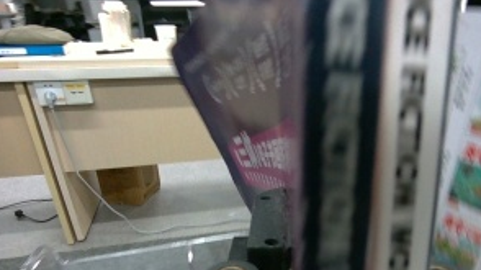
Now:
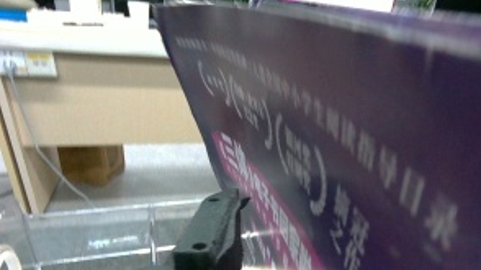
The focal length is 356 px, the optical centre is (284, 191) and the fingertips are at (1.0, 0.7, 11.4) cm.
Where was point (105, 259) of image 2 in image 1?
out of view
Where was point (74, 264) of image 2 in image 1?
out of view
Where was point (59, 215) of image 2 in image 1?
[95, 259]
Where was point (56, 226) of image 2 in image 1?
out of view
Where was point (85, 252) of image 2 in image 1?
out of view
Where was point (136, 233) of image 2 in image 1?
out of view
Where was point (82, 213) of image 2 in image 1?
[117, 255]
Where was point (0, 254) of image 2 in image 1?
out of view
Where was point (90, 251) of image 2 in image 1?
out of view
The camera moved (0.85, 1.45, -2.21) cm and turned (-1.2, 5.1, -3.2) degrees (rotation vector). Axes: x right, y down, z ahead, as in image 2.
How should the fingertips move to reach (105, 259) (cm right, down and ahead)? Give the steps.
In image 1: out of view, so can't triangulate
Estimated depth: about 25.4 cm
Right of the camera = (x - centre x) * depth / focal length = (105 - 284) * 25.4 / 356 = -12.8 cm
Down from the camera = (y - centre y) * depth / focal length = (259 - 191) * 25.4 / 356 = 4.9 cm
From the fingertips = (right, down, depth) - fingertips = (-12.8, 4.9, 25.4) - (1.0, 0.7, 11.4) = (-13.8, 4.2, 14.0) cm
Is that point where the fingertips would close? no
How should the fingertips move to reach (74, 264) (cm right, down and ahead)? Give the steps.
In image 1: out of view, so can't triangulate
Estimated depth: about 25.1 cm
Right of the camera = (x - centre x) * depth / focal length = (74 - 284) * 25.1 / 356 = -14.8 cm
Down from the camera = (y - centre y) * depth / focal length = (264 - 191) * 25.1 / 356 = 5.1 cm
From the fingertips = (right, down, depth) - fingertips = (-14.8, 5.1, 25.1) - (1.0, 0.7, 11.4) = (-15.8, 4.4, 13.7) cm
Is that point where the fingertips would close? no
